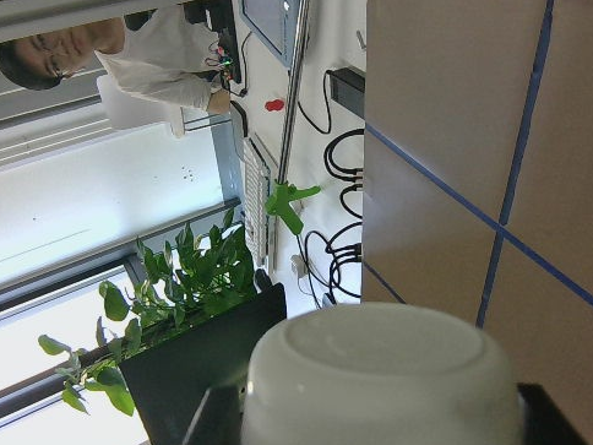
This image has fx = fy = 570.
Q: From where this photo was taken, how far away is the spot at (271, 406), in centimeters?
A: That's 12.2 cm.
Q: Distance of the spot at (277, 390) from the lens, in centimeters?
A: Roughly 12.3 cm from the viewpoint.
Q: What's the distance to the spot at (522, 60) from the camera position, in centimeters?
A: 45.4 cm, roughly.
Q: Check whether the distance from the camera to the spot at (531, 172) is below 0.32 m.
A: nope
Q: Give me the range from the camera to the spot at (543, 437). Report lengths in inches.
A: 5.0 in or so.
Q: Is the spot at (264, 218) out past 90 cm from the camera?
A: yep
